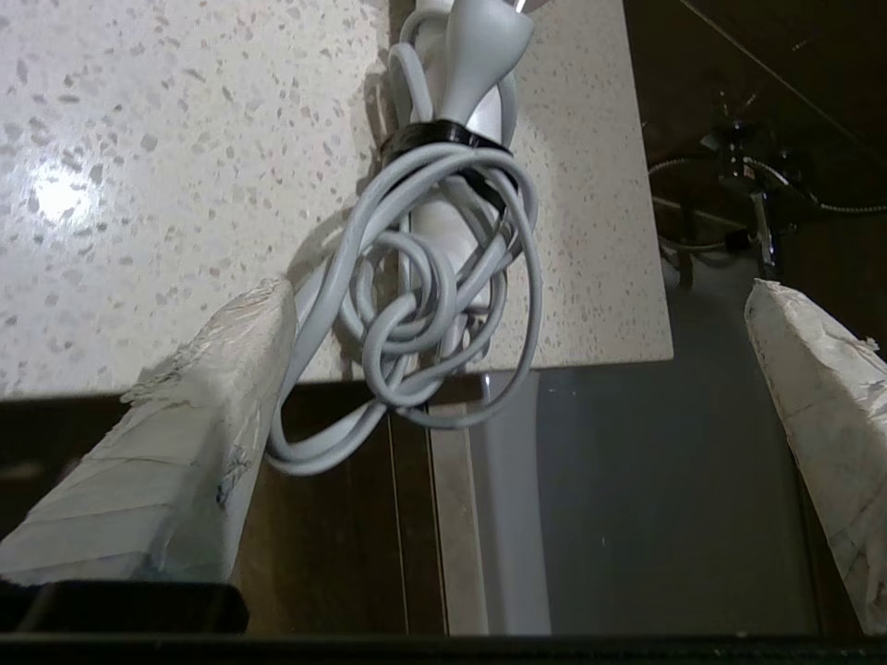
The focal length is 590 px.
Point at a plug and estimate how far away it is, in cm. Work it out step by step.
Location: (487, 38)
Edge pixels: (446, 59), (515, 65)
Apparent span = √((515 - 446)² + (65 - 59)²) = 69 px
Physical span ≈ 2.4 cm
Depth = focal length · physical span / apparent span = 590 · 2.4 / 69 = 20.5 cm
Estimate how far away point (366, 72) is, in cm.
23.5
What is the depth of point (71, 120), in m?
0.165
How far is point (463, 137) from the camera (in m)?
0.198
